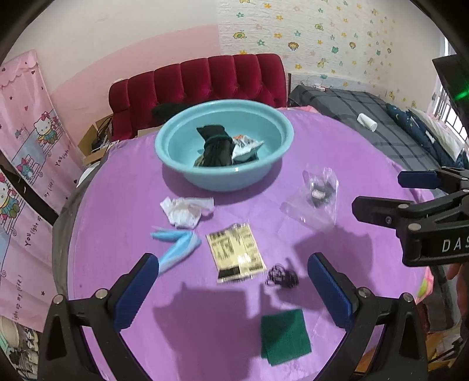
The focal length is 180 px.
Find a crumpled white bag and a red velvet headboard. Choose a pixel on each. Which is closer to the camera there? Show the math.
Crumpled white bag: at (185, 211), depth ≈ 27.8 cm
Red velvet headboard: at (205, 79), depth ≈ 95.9 cm
Depths: 27.8 < 95.9
Answer: crumpled white bag
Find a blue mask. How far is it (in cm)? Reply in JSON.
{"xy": [179, 243], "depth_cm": 25.0}
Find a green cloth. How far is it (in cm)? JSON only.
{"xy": [286, 337], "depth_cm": 18.3}
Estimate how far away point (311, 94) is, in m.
1.08
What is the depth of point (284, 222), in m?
0.30
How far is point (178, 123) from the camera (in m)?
0.38
